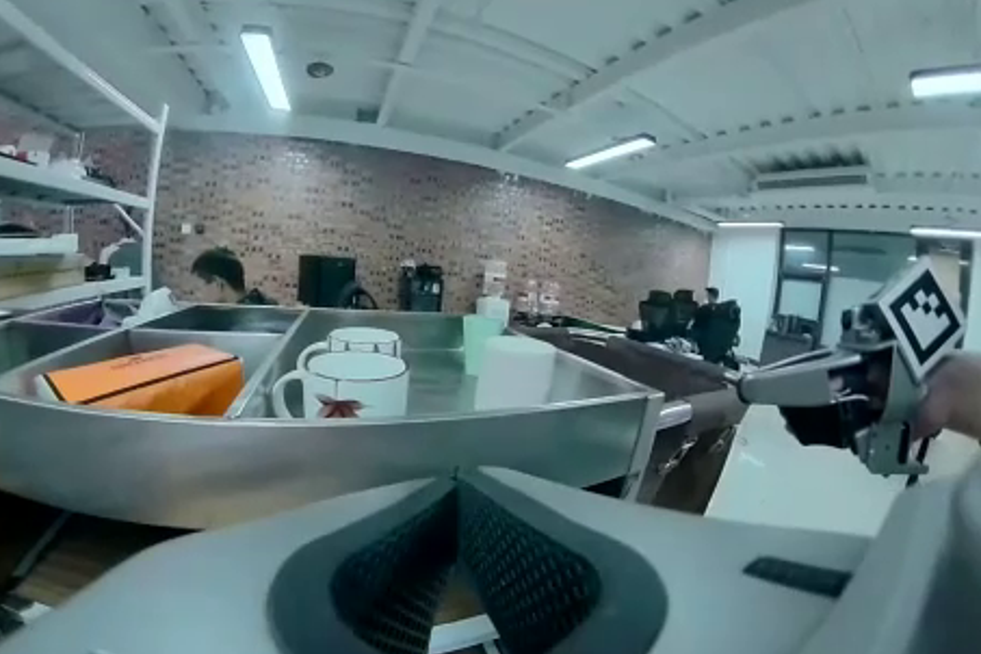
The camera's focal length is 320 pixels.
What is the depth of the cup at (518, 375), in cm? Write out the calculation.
Real size ≈ 7.7 cm
Edges: (481, 369), (552, 382)
Size in pixels = √((552 - 481)² + (382 - 369)²) = 72 px
Depth = focal length × real size / size in pixels = 320 × 7.7 / 72 = 34.2 cm
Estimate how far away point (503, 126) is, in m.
3.501
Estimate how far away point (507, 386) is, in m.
0.336
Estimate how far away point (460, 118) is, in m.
3.337
